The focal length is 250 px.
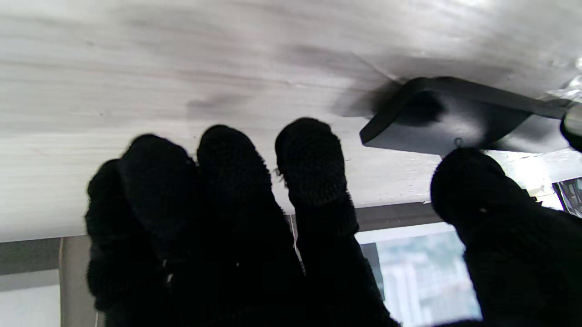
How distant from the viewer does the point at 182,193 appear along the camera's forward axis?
54mm

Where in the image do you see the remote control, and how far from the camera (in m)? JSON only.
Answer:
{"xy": [445, 123], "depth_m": 0.102}

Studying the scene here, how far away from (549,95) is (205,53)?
0.15 m

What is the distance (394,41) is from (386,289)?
23.69 inches

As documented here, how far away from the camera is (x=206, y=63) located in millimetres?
67

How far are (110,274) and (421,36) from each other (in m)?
0.11

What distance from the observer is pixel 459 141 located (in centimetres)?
11.7

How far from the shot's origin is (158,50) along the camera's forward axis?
0.198ft

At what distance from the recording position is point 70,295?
1.162 feet

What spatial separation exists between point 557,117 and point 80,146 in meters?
0.21

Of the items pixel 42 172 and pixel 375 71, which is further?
pixel 42 172

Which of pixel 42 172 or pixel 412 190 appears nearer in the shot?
pixel 42 172

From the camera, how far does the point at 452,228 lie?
65.2 centimetres

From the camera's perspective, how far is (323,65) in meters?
0.07

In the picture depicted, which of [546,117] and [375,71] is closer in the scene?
[375,71]

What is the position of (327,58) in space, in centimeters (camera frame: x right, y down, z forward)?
(1.1, -3.1, 7.1)

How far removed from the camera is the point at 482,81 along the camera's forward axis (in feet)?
0.31

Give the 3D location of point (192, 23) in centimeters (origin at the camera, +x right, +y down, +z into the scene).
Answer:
(-2.1, -3.1, 5.5)
